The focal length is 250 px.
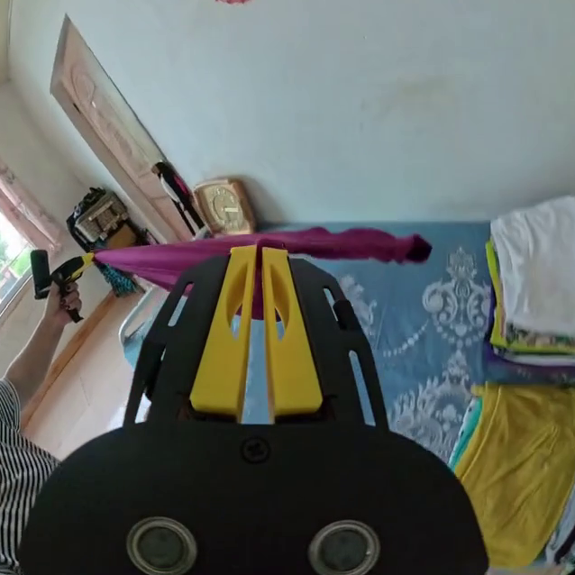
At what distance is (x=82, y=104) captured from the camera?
69.90 inches

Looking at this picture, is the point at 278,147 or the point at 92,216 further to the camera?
the point at 92,216

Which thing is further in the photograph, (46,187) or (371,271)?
(46,187)

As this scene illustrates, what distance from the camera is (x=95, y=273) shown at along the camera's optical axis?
11.771 ft

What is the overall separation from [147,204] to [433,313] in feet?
10.960

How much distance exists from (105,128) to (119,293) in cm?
273.6

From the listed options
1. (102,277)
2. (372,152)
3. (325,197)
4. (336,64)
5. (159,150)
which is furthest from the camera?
(102,277)

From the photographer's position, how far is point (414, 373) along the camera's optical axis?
0.802 m

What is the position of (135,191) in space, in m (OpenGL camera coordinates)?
(-1.952, 1.212, -2.741)

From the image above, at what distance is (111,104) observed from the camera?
1.564m

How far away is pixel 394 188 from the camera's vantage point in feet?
3.784

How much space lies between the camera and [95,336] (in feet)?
12.201

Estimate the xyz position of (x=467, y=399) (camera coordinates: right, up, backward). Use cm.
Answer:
(57.0, -36.2, -65.9)

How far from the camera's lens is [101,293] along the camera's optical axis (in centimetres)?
380.1

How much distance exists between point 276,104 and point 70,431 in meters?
4.401

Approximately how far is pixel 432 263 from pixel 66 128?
13.836 feet

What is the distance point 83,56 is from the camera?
1154mm

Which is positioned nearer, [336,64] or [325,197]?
[336,64]

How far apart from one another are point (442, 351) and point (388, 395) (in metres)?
0.236

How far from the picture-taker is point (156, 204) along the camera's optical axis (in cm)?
284.5

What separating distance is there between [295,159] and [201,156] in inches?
30.46

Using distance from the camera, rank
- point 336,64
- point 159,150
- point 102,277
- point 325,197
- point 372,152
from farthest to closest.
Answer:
point 102,277 → point 159,150 → point 325,197 → point 372,152 → point 336,64

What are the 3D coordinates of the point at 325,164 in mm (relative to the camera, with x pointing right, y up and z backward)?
(214, 637, -1232)
